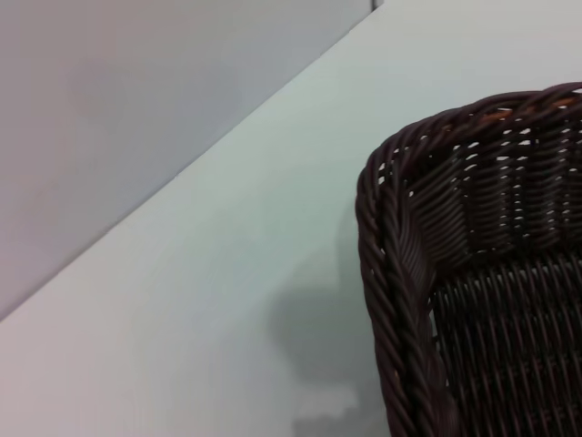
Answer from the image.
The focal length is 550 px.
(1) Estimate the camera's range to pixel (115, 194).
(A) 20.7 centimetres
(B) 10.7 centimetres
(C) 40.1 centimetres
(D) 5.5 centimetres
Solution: C
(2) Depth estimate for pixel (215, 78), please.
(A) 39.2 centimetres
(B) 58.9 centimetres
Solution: A
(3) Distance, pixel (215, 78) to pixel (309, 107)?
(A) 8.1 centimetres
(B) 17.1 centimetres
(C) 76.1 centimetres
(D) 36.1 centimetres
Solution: A
